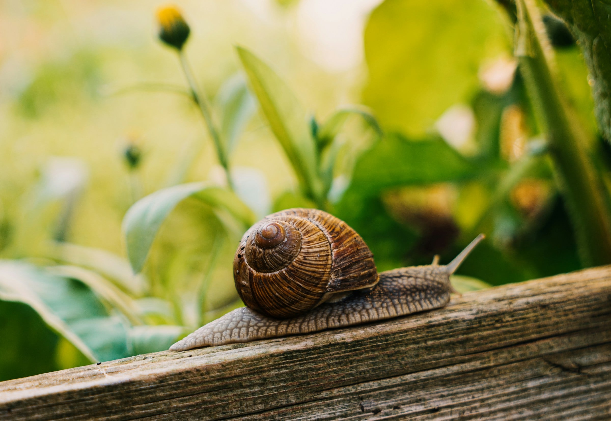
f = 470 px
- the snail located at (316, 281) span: 9 centimetres
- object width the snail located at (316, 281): 3 centimetres
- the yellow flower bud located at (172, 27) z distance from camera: 17 centimetres
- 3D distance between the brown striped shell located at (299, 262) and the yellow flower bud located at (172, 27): 10 centimetres
